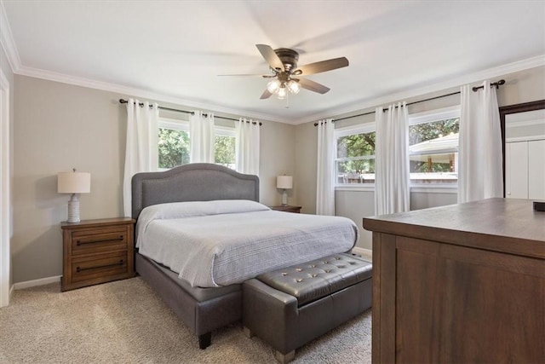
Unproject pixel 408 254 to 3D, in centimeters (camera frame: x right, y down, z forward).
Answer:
(31, 17, 63)

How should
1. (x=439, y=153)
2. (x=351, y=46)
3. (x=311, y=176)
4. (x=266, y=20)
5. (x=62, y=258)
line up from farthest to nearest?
(x=311, y=176) → (x=439, y=153) → (x=62, y=258) → (x=351, y=46) → (x=266, y=20)

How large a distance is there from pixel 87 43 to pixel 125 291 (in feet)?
8.38

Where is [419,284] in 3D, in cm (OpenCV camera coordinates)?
(33, 23, 61)

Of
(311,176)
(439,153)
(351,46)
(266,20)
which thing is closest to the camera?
(266,20)

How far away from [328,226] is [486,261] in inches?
92.1

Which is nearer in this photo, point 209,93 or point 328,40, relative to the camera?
point 328,40

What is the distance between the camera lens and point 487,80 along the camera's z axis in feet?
10.5

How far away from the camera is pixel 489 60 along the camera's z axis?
2.94 metres

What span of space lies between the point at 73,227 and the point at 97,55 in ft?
6.09

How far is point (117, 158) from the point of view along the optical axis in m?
3.76

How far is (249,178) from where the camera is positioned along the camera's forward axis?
487 cm

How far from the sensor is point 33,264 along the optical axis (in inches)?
126

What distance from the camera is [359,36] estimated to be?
2.44 metres

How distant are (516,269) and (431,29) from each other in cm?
253

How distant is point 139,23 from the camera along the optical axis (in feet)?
7.45

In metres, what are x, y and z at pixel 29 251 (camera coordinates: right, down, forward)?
(-2.83, 0.81, 3.17)

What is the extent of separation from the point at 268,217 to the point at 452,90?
2.90 m

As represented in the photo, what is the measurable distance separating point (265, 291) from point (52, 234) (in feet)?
9.73

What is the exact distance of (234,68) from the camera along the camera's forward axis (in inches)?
124

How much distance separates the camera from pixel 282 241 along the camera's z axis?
2.39 meters

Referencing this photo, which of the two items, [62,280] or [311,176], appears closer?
[62,280]

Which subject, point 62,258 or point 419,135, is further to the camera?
point 419,135
